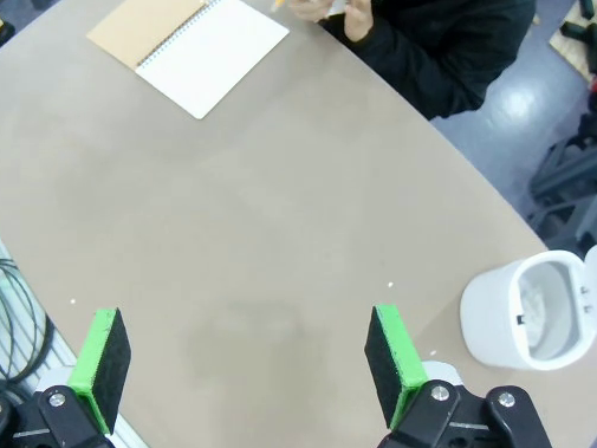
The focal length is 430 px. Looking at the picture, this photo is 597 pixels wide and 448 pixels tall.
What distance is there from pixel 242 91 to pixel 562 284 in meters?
0.52

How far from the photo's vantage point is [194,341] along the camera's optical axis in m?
0.52

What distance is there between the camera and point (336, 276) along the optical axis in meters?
0.55

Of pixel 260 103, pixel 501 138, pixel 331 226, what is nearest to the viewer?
pixel 331 226

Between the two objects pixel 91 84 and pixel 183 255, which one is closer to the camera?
pixel 183 255

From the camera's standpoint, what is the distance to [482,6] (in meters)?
0.53

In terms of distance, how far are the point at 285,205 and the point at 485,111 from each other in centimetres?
144.4

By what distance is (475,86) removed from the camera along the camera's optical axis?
2.127 feet

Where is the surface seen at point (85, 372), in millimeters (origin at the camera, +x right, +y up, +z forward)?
(-56, -40, 100)

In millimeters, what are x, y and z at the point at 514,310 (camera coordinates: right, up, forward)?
(236, -94, 422)

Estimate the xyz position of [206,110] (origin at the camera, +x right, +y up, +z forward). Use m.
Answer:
(-0.133, 0.164, 0.597)

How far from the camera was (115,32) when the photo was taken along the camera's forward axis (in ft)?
2.05

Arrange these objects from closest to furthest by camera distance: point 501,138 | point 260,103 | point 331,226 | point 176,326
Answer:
point 176,326 → point 331,226 → point 260,103 → point 501,138

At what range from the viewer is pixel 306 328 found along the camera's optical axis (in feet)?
1.75

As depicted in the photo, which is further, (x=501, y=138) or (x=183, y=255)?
(x=501, y=138)

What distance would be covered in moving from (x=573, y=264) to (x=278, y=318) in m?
0.37

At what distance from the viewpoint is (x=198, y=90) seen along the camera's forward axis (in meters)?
0.60

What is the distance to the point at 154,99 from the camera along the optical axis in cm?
59.8

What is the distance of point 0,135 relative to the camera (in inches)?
22.40

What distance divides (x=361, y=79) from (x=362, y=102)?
4.0 centimetres

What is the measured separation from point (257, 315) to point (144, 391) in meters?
0.18

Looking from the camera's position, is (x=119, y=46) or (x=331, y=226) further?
(x=119, y=46)

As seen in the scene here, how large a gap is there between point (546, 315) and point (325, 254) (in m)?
0.32
